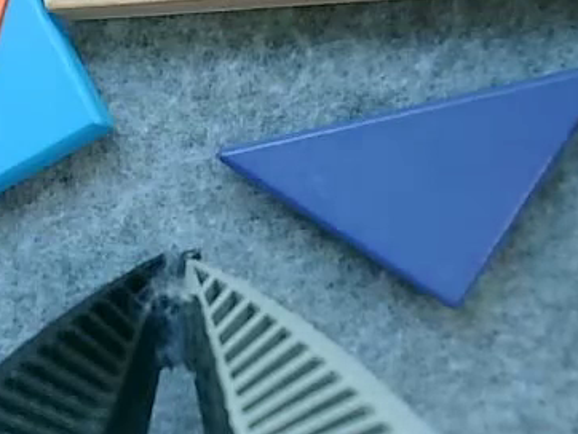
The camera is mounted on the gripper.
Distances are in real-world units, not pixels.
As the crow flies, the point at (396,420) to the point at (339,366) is 11 mm.
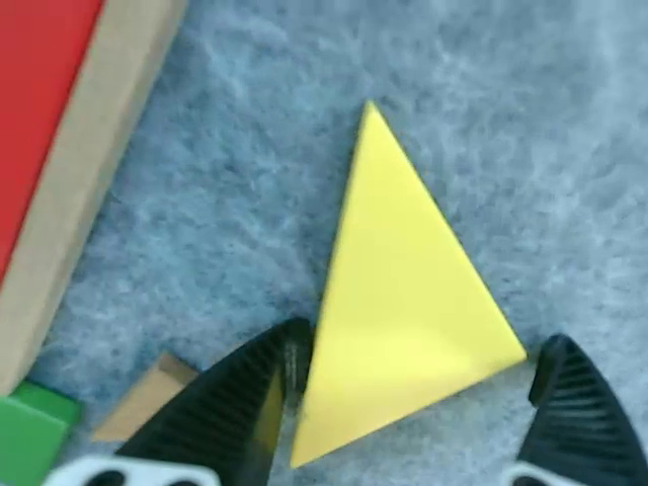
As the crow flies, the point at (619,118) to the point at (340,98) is 55 mm.
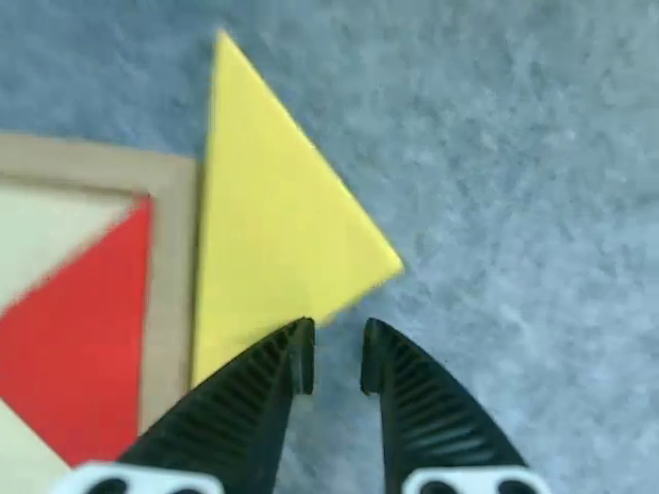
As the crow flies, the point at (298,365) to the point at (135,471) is 42 mm.
